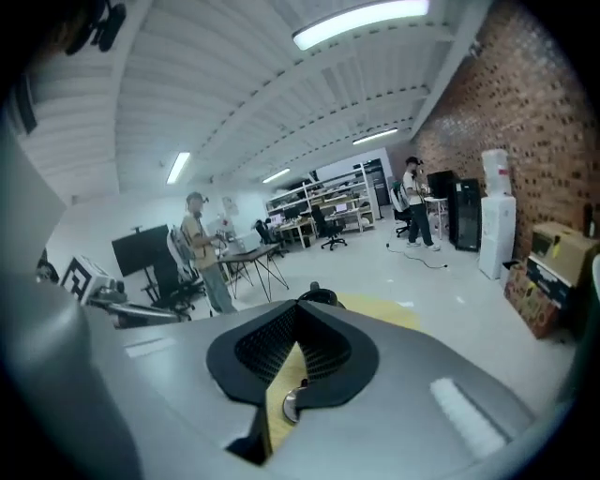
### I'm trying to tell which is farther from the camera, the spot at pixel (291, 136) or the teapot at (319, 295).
The spot at pixel (291, 136)

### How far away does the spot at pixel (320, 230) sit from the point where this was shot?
351.0 cm

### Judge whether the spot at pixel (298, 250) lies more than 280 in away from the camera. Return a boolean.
False

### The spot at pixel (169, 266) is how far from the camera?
213.3 cm

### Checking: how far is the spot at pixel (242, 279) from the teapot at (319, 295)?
324.7 cm

